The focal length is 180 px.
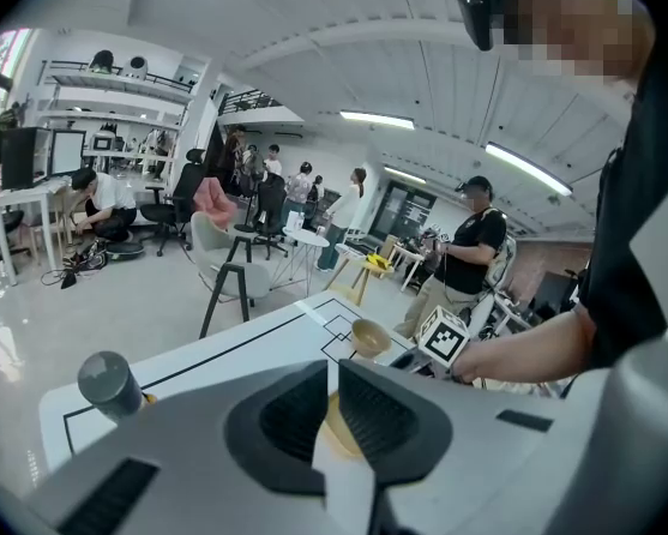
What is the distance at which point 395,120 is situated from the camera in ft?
6.671

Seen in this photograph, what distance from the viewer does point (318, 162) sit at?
4.366 metres

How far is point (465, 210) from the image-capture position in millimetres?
4135

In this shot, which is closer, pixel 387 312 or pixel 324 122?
pixel 387 312

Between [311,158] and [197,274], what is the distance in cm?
412.8

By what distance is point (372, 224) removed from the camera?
16.544 feet

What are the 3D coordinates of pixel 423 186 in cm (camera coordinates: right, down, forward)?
(237.7, -216.0, 432.0)

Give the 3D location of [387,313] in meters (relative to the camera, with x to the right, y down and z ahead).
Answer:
(0.754, 0.642, 2.421)

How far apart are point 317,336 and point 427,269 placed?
3.700 m

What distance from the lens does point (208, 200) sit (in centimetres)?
224.1

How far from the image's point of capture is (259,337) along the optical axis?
359 millimetres

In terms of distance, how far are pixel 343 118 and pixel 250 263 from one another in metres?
3.736

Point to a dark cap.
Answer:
(107, 382)

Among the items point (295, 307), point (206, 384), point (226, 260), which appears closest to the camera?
point (206, 384)

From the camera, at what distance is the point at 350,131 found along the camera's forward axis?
374.7 cm

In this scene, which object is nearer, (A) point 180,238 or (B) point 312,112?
(A) point 180,238

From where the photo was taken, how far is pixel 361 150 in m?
3.952

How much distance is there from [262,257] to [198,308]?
51.58 inches
